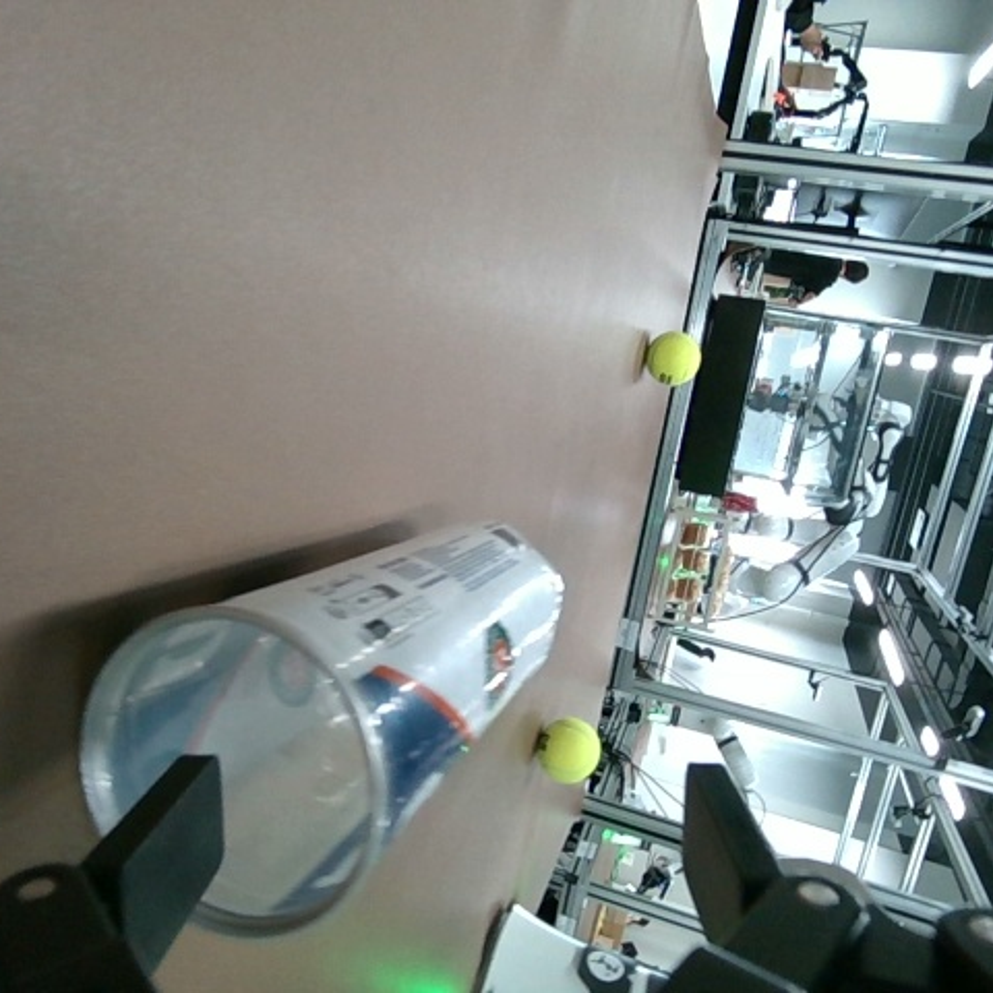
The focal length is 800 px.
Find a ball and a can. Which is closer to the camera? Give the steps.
Ball: pixel (569, 743), depth ≈ 84.0 cm
Can: pixel (348, 642), depth ≈ 18.8 cm
Compare the depths: 18.8 < 84.0
Answer: can
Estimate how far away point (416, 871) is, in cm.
49.2
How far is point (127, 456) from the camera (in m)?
0.177
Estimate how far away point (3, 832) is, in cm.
16.6
